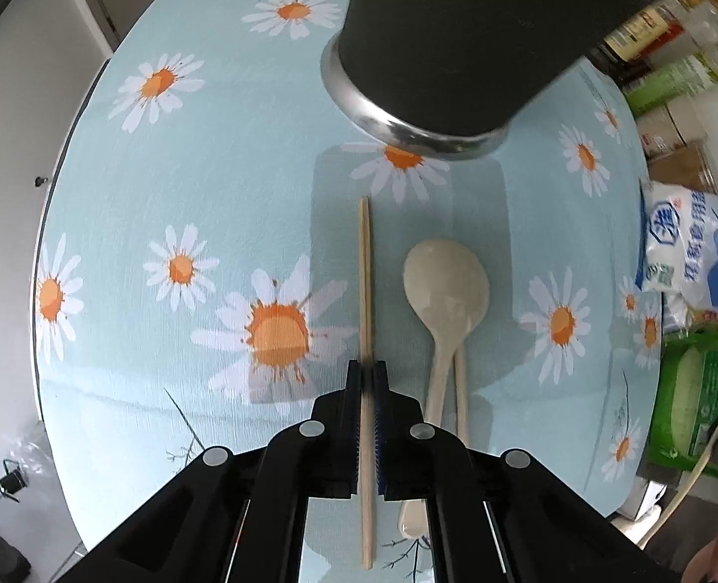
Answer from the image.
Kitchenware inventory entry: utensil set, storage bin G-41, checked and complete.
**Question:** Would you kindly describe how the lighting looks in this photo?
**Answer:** The scene is brightly lit, with soft shadows falling on the table.

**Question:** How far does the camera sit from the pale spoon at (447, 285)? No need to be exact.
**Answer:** 5 inches

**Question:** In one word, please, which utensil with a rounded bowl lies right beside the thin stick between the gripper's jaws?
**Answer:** Spoon

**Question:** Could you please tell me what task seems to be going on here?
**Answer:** Picking up or placing utensils

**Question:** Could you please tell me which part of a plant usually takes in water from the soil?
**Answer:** The roots

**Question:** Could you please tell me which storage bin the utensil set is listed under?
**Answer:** The utensil set is listed under storage bin G-41.

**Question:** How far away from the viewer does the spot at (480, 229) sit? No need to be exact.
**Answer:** 6 inches

